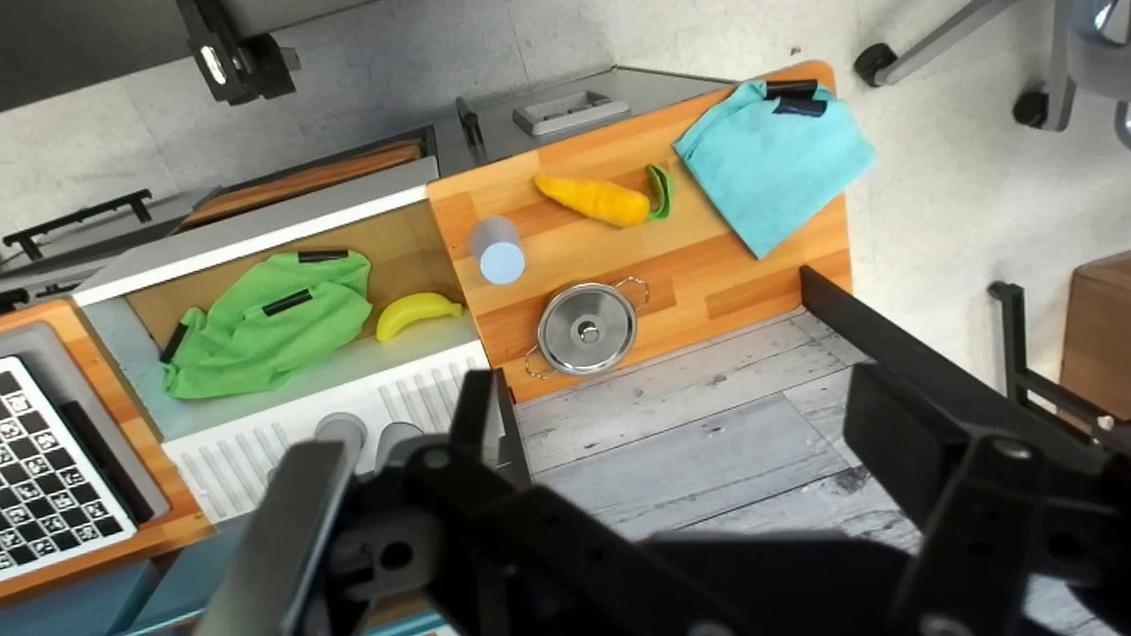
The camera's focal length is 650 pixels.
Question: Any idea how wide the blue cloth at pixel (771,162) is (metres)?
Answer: 0.146 metres.

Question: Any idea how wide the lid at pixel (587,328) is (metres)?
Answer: 0.098 metres.

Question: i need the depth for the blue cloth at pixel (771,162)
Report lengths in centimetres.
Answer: 61.5 centimetres.

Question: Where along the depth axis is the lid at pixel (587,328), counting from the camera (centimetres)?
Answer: 65.8 centimetres.

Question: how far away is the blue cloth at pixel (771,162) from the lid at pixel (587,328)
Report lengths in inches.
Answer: 9.4 inches.

